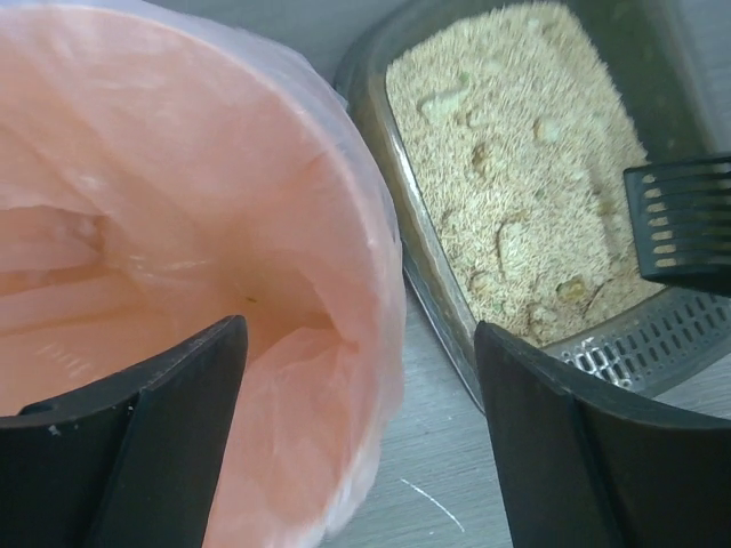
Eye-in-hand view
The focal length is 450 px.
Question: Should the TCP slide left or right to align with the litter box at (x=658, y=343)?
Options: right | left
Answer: right

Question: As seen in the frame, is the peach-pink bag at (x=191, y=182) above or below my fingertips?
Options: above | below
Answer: above

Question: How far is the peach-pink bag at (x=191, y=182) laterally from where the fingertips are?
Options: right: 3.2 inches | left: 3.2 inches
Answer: left: 3.2 inches

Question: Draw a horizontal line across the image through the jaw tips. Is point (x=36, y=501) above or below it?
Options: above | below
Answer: below

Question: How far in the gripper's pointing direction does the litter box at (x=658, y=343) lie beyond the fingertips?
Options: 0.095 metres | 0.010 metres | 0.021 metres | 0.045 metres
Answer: 0.095 metres

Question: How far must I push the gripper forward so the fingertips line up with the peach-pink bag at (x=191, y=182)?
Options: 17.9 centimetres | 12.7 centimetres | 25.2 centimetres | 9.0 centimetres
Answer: 9.0 centimetres

